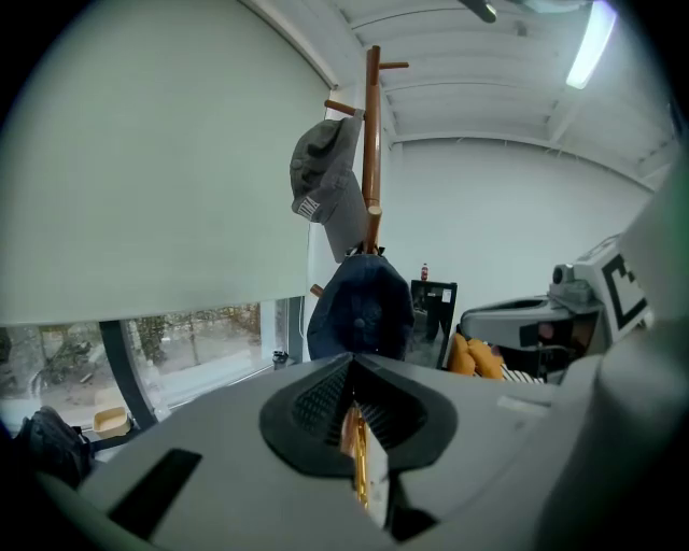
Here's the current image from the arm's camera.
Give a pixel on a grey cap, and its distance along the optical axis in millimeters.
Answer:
x=328, y=184, 225 mm
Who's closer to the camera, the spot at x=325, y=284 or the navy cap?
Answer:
The navy cap.
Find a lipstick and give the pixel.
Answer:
No lipstick in this image.
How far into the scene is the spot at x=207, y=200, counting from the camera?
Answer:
440 mm.
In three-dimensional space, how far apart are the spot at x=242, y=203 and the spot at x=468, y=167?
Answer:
2181 mm.
